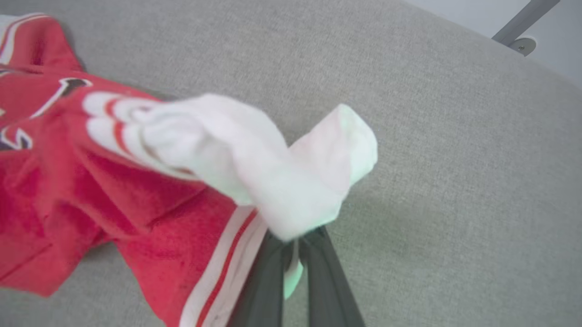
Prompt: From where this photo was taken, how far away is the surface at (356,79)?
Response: The camera is separated from the surface at (356,79) by 0.20 m.

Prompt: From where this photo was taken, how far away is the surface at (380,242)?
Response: The camera is separated from the surface at (380,242) by 0.17 m.

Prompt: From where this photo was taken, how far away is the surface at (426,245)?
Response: The camera is separated from the surface at (426,245) by 0.17 m.

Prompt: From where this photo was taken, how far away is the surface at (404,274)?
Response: The camera is separated from the surface at (404,274) by 0.17 m.

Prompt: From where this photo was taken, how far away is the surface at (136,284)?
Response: The camera is separated from the surface at (136,284) by 0.16 m.

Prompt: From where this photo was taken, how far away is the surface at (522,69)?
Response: The camera is separated from the surface at (522,69) by 0.24 m.

